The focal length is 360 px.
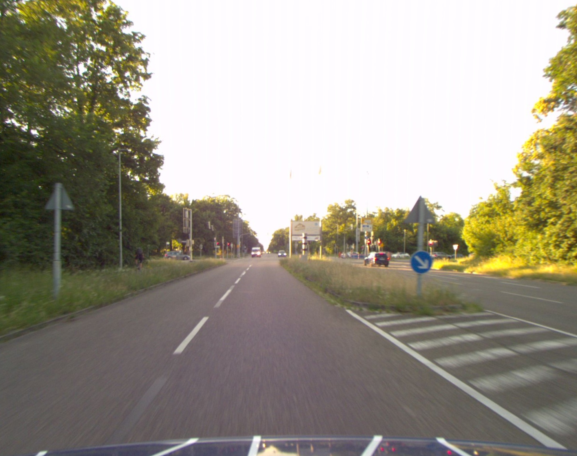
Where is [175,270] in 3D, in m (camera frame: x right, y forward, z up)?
(-7.17, 21.47, -2.64)

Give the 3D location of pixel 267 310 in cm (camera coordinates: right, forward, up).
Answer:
(-67, 981, -233)

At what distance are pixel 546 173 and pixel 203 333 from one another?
3361cm

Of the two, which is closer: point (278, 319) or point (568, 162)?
point (278, 319)

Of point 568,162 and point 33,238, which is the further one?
point 568,162

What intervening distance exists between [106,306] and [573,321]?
12483 mm

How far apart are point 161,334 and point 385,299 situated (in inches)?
220

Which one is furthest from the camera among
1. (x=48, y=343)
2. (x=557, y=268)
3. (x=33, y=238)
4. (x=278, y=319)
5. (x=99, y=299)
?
(x=557, y=268)

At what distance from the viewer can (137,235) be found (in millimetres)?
28600

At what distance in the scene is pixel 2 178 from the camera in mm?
13635

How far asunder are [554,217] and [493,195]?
20.5 metres

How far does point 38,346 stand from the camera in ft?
20.1

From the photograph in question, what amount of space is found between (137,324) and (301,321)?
3955 mm

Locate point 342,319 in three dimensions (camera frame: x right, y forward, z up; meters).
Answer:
(1.23, 8.62, -2.24)

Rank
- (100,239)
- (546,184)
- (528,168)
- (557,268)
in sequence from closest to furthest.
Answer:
1. (100,239)
2. (557,268)
3. (546,184)
4. (528,168)

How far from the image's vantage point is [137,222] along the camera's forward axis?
31775mm

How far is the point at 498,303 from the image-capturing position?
12.1 metres

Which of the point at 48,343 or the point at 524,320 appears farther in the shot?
the point at 524,320

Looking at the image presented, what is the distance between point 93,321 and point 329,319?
600 centimetres

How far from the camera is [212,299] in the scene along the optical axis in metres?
12.1

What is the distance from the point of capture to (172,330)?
7.36 m

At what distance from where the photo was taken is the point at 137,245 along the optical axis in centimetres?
2809

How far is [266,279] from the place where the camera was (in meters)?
20.2
